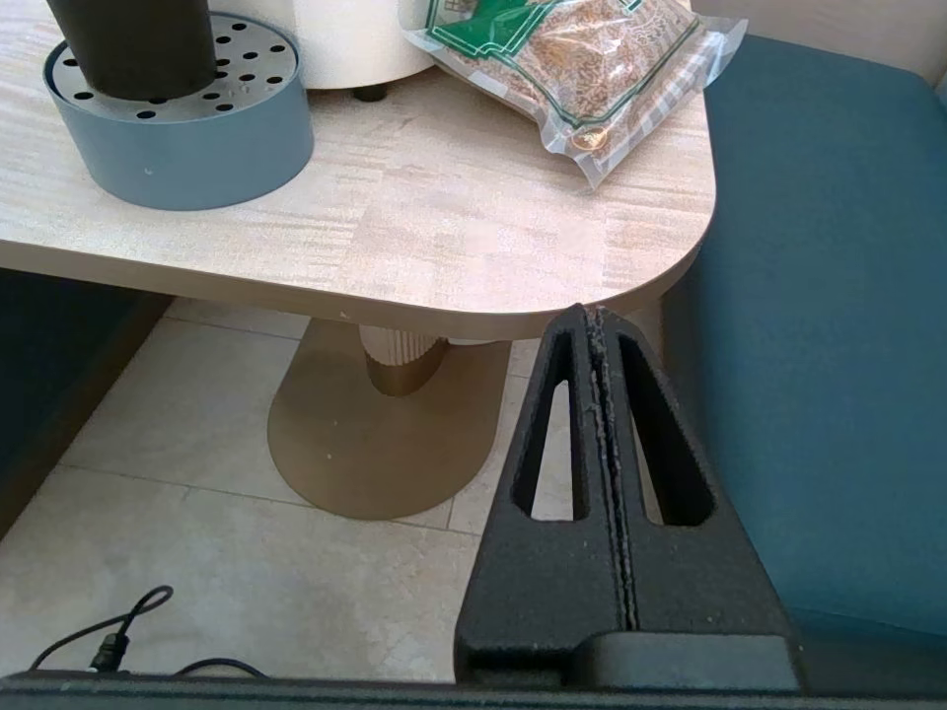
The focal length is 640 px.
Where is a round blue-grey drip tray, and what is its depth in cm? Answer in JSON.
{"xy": [197, 151], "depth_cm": 30.7}
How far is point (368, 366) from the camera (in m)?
1.085
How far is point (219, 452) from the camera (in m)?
1.021
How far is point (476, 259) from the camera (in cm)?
32.8
